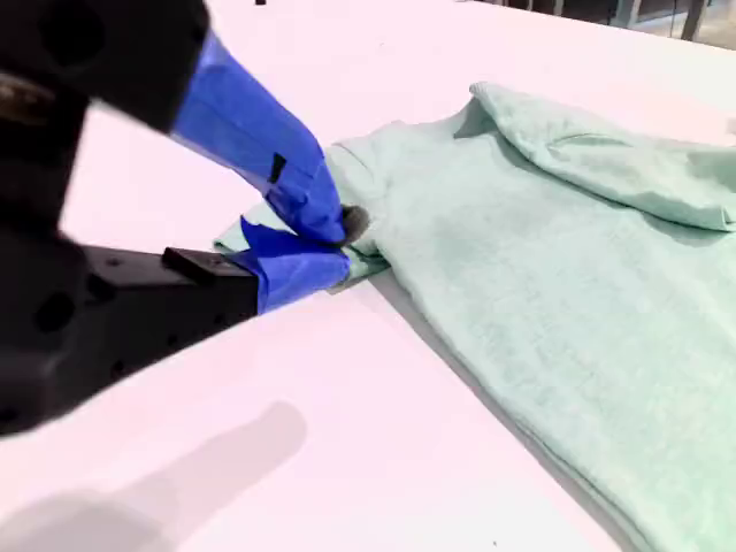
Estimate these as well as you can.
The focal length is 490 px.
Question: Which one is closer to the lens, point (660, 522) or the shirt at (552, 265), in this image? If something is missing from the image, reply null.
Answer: Point (660, 522).

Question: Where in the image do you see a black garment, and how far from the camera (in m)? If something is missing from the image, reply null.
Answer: null

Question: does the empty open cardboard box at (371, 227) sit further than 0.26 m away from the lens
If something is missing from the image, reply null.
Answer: null

